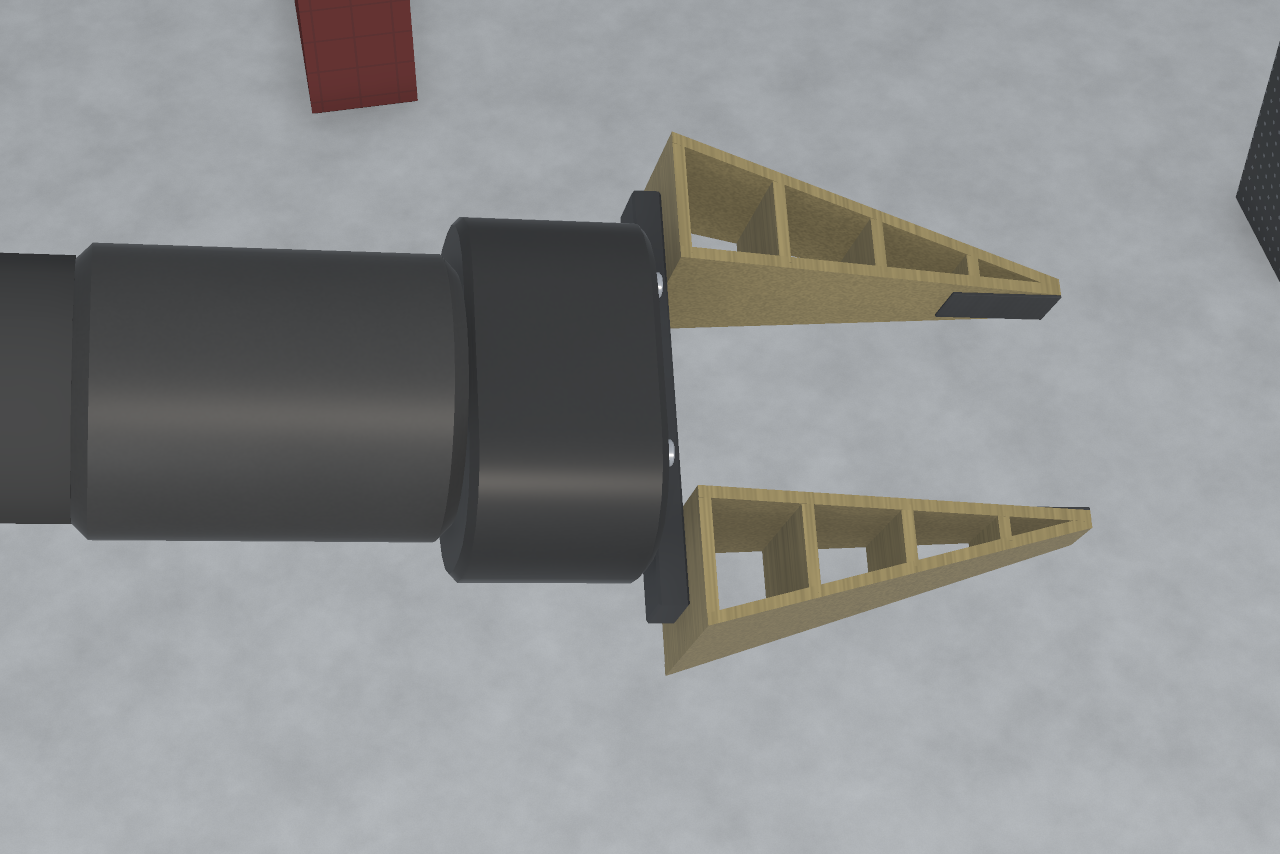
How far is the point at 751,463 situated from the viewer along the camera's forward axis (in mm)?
1926

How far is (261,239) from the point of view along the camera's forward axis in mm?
2089

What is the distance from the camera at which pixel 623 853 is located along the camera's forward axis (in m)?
1.687

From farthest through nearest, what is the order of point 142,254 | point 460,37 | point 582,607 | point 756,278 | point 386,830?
point 460,37 → point 582,607 → point 386,830 → point 756,278 → point 142,254

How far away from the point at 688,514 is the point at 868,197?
67.70 inches

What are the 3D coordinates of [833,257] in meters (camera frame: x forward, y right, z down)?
(0.486, 0.040, -0.035)

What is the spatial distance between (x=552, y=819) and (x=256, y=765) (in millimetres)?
225

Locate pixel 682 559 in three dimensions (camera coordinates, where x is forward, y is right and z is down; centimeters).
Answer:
(44.0, 0.8, 2.5)

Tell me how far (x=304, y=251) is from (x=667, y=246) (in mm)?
72

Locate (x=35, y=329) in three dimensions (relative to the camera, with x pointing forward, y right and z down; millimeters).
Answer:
(409, -106, -17)

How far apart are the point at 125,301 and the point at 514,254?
72mm

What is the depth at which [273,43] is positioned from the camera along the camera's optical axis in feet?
7.424

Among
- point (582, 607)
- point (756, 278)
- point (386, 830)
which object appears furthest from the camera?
point (582, 607)

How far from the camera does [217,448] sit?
1.355 ft

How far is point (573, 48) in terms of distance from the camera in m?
2.263

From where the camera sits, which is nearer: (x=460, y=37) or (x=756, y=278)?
(x=756, y=278)

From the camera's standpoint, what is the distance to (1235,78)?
2.245 meters

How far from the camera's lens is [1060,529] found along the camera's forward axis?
0.458m

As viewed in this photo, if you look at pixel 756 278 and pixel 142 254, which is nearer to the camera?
pixel 142 254

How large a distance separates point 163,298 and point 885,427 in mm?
1566

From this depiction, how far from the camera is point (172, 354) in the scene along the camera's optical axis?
410 mm

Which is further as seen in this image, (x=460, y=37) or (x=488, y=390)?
(x=460, y=37)

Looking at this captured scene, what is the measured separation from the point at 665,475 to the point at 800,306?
0.064 metres
